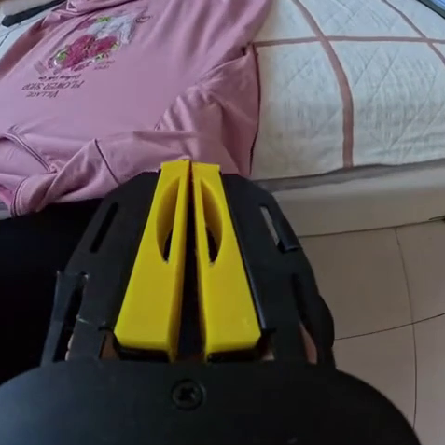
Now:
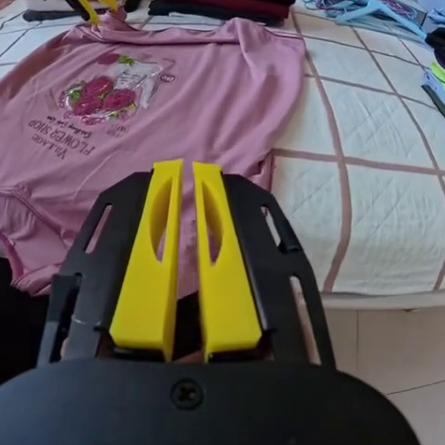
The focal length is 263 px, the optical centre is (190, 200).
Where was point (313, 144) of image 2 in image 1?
[292, 32]
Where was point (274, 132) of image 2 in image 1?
[250, 26]
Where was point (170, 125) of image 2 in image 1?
[151, 48]
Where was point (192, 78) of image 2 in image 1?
[166, 12]
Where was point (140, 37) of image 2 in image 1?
[112, 0]
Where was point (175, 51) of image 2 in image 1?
[147, 1]
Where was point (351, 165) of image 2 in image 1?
[334, 41]
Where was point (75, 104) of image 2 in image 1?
[62, 61]
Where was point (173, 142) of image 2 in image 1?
[158, 59]
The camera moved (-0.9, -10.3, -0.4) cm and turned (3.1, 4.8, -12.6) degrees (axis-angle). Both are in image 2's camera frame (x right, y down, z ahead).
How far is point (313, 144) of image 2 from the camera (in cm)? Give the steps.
Match in image 1: (292, 32)
Lens distortion: too large to triangulate
Estimated depth ≈ 32.7 cm
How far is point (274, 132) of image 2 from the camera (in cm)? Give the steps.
Match in image 1: (250, 26)
Lens distortion: too large to triangulate
Estimated depth ≈ 32.1 cm
